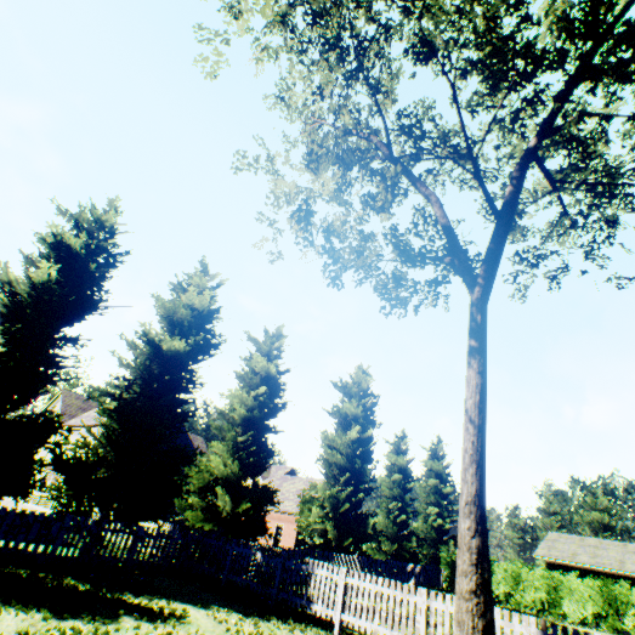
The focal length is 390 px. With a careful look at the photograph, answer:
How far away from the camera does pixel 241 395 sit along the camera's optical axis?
21.3 m

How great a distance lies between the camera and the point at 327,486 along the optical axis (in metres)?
27.1

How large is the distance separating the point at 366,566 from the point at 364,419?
30.2 feet

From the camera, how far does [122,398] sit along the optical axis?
15431mm

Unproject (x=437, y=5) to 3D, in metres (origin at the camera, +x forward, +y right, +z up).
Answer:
(11.96, 3.96, 10.24)

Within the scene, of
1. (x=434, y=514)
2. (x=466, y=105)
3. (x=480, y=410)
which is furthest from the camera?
(x=434, y=514)

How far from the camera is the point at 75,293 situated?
14638 millimetres

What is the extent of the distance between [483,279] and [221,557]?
13.2 m

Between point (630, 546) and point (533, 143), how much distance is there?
36.2m

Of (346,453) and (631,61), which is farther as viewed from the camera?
(346,453)

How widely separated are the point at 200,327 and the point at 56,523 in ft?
28.3

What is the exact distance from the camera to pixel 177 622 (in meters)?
8.85

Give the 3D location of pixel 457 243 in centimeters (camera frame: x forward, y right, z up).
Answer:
(1153, 428, 227)

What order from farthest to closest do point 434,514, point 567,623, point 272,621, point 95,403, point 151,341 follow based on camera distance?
point 95,403 > point 434,514 > point 567,623 > point 151,341 > point 272,621

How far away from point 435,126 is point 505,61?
160 inches

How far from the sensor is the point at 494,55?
1158 cm

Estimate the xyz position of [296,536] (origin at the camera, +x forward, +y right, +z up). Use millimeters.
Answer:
(42956, -2044, -23078)

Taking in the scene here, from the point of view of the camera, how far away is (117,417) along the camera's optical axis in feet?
50.3

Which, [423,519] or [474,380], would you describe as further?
[423,519]

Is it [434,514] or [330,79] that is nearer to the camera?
[330,79]

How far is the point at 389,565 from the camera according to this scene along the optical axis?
86.1ft

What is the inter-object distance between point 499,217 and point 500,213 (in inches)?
10.1

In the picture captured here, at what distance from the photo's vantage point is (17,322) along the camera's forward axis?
44.6 ft
